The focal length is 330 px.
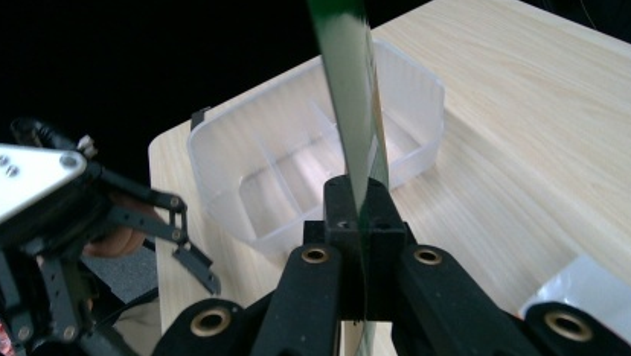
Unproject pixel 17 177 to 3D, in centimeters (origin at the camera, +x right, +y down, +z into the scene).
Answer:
(-15.4, 0.0, 17.1)

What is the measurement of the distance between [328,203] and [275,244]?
23.4 cm

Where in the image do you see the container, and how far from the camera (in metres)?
(316, 168), 0.397 metres

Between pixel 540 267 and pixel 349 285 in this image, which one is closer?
pixel 349 285

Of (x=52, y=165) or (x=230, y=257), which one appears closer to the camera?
(x=52, y=165)

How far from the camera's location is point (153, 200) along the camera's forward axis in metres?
0.229

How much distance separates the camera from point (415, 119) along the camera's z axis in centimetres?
37.0

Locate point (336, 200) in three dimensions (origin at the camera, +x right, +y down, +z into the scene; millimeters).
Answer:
(6, 6, 91)

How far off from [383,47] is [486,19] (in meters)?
0.237

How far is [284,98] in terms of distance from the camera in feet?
1.224

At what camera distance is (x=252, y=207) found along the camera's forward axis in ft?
1.266

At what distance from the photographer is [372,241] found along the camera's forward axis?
0.074 meters

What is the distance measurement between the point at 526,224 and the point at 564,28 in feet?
1.010

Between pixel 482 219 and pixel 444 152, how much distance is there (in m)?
0.089

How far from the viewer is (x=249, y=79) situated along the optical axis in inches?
40.52

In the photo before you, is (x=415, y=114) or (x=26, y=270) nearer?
(x=26, y=270)

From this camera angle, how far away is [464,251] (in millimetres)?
290

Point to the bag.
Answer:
(354,108)

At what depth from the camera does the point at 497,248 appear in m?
0.284
